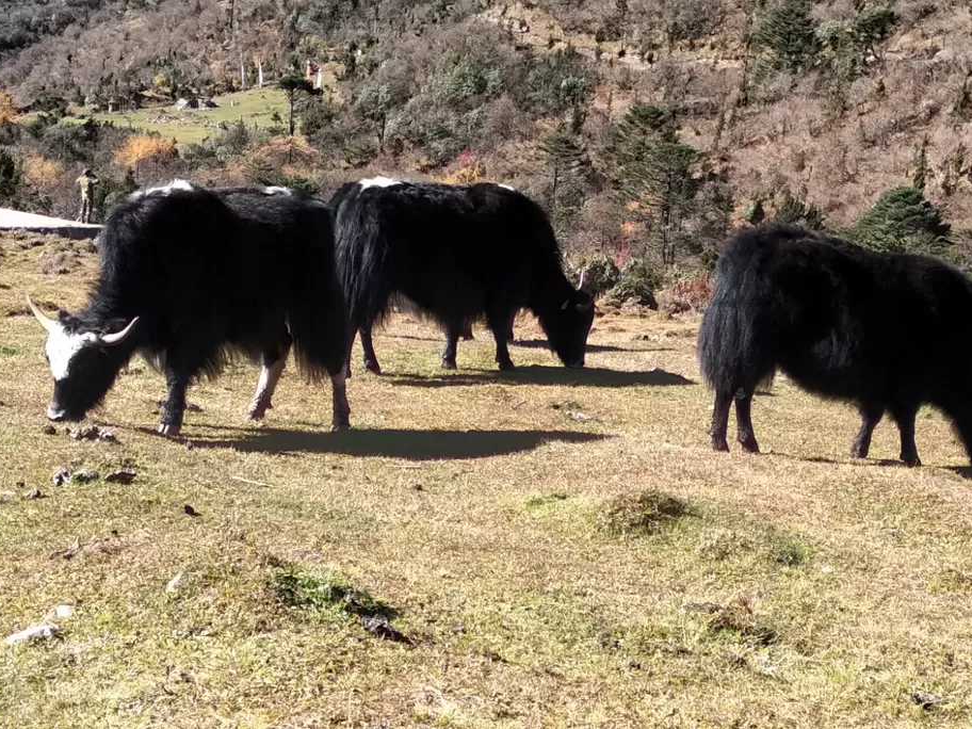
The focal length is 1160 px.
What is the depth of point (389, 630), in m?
4.324
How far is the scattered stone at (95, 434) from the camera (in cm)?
714.1
